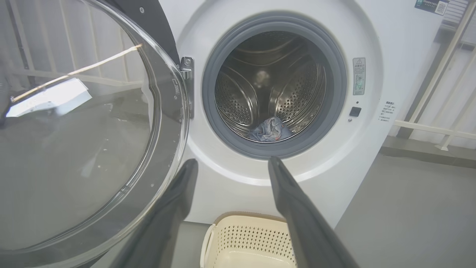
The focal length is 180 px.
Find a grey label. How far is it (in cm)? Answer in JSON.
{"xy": [359, 76], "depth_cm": 37.6}
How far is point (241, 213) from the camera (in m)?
0.49
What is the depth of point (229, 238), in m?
0.50
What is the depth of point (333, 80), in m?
0.39
